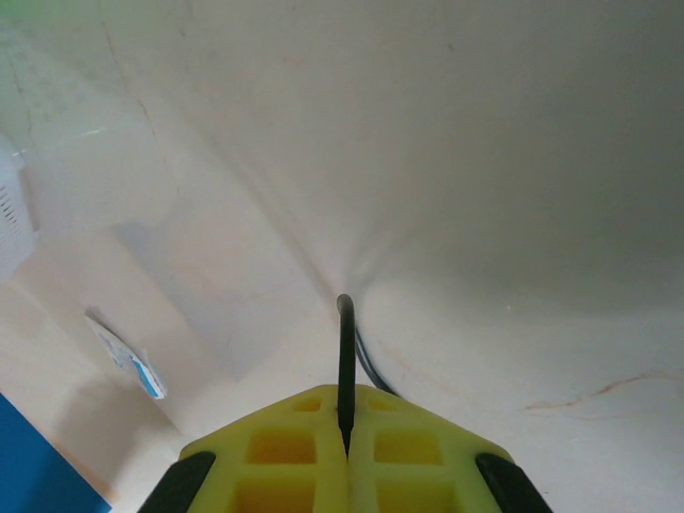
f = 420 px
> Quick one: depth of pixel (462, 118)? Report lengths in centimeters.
Approx. 7 cm.
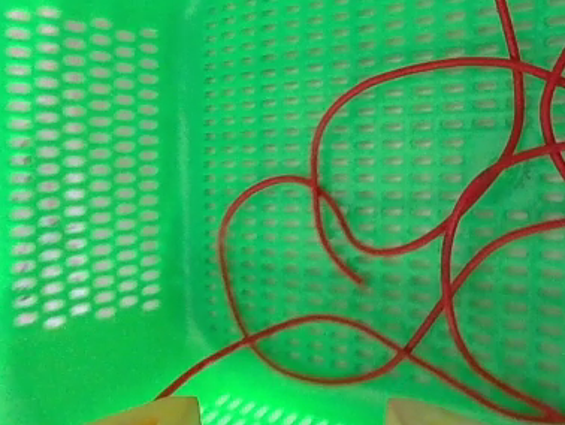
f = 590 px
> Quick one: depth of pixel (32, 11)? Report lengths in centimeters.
Approx. 23 cm.
